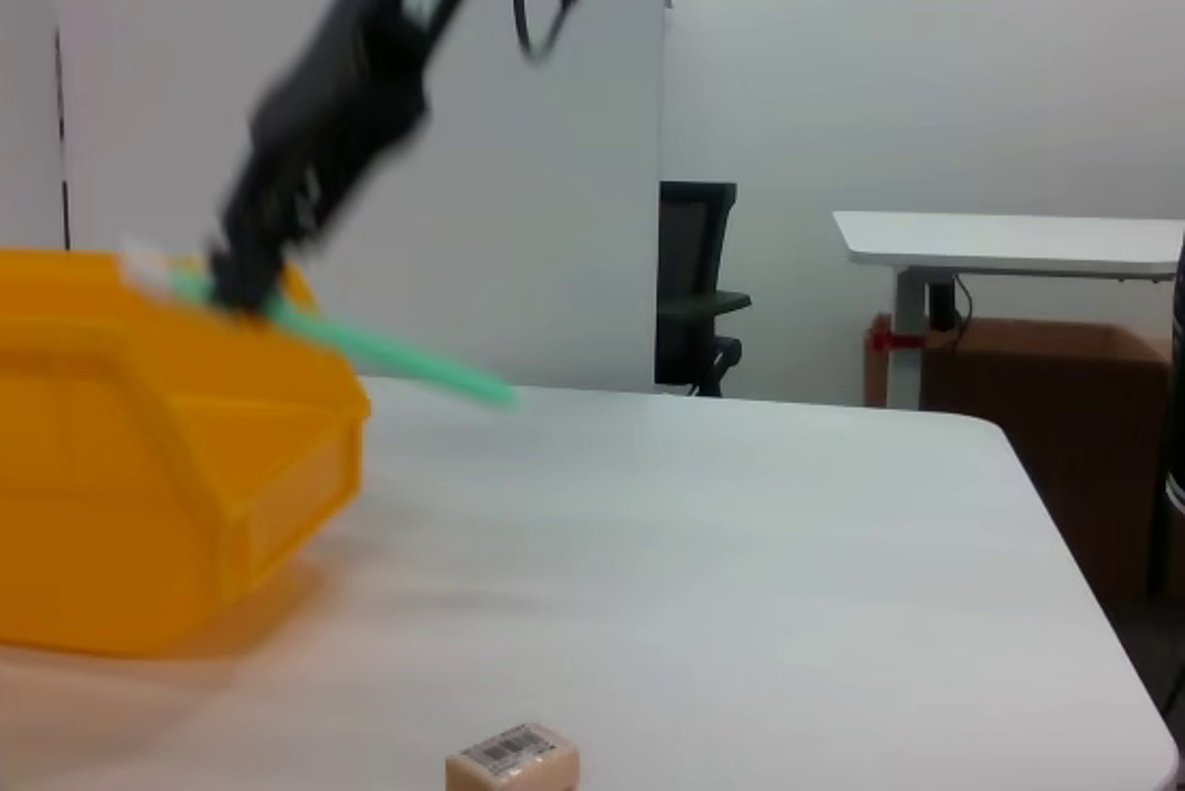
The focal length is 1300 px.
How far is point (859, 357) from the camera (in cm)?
278.0
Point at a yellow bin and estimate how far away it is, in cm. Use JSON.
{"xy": [165, 448], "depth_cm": 41.5}
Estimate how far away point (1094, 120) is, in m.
2.61
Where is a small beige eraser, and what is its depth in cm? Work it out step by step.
Position in the image: (529, 757)
Edges: (448, 757), (578, 757)
Span in the image = 578 - 448 = 130 px
Actual span ~ 3.6 cm
Depth = focal length * actual span / span in the image = 1300 * 3.6 / 130 = 36.0 cm
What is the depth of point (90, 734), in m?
0.40
